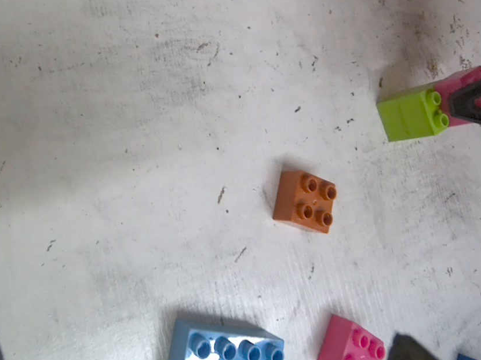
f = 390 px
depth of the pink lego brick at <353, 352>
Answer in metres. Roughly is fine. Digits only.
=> 0.25
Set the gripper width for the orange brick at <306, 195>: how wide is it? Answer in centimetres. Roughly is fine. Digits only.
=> 4
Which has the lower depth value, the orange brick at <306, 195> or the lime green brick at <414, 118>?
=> orange brick
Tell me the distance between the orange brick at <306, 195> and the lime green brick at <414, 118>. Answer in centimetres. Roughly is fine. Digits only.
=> 12
